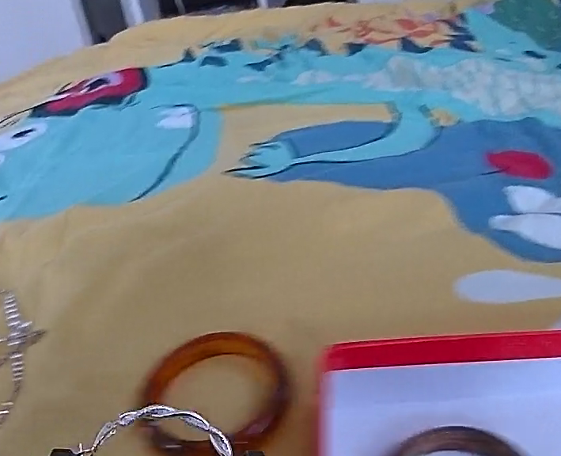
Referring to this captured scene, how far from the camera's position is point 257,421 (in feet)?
0.664

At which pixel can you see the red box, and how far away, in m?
(535,343), 0.195 m

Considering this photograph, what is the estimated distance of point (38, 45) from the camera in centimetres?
174.9

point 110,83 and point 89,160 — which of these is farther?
point 110,83

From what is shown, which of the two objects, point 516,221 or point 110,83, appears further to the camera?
point 110,83

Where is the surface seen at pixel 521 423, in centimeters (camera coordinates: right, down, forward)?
(11.7, 8.0, 19.5)

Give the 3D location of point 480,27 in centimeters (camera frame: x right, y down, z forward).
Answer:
(39.5, -39.3, 82.5)

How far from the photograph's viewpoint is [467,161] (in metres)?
0.392

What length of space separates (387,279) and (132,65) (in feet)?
2.245

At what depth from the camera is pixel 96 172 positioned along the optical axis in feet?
1.469

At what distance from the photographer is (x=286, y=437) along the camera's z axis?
201 mm

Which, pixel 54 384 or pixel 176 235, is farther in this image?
pixel 176 235

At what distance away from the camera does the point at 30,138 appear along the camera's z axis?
1.893ft

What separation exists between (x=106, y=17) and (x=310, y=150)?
5.580 ft

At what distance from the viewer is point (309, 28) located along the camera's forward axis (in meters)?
0.900

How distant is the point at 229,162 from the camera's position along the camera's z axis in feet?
1.384

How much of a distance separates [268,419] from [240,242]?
141 mm

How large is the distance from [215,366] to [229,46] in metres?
0.642
